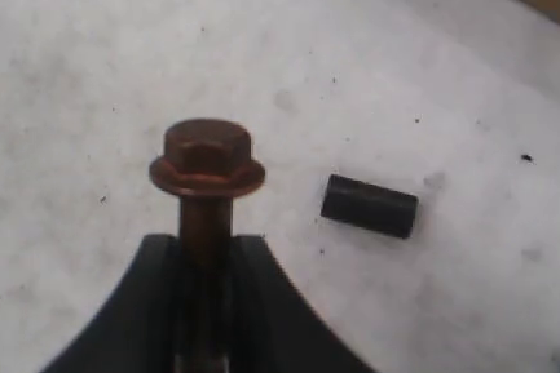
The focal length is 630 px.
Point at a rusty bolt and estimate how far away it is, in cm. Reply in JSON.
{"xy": [206, 164], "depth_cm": 10.7}
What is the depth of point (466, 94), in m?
0.258
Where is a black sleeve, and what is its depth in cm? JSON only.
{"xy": [370, 207], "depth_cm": 24.1}
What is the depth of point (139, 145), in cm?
27.7
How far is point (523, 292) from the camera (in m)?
0.239
